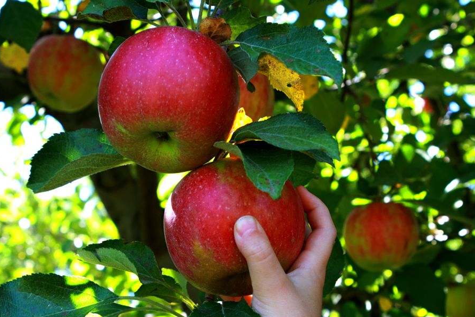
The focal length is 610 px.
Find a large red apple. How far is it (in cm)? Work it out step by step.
Position in the image: (167, 99)
Opposite edges: (148, 168), (188, 29)
Apparent size = √((188 - 148)² + (168 - 29)²) = 145 px
True size ≈ 7.3 cm
Depth = focal length × true size / apparent size = 610 × 7.3 / 145 = 30.7 cm
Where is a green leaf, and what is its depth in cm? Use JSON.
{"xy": [26, 308], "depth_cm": 32.3}
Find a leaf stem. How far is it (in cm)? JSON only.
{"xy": [154, 305], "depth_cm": 37.3}
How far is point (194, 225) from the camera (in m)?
0.319
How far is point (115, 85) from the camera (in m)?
0.309
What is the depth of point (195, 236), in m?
0.320
